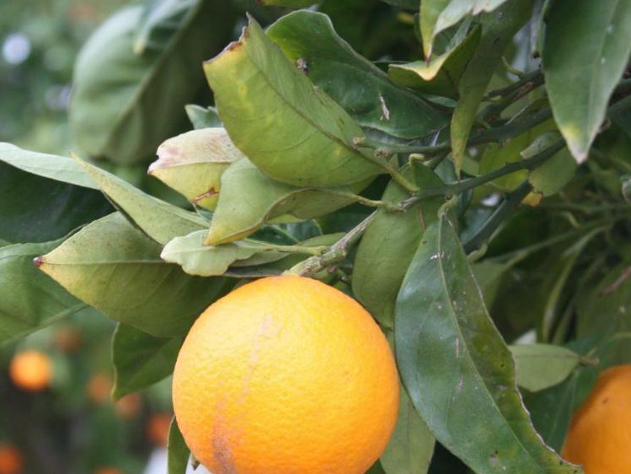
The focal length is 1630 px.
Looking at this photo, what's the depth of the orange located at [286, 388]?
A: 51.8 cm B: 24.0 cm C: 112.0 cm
A: 51.8 cm
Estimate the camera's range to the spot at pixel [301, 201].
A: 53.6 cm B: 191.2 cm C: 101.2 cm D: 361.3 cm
A: 53.6 cm
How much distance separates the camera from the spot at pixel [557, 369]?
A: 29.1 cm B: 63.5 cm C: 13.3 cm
B: 63.5 cm
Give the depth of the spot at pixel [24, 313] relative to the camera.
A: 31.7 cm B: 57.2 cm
B: 57.2 cm
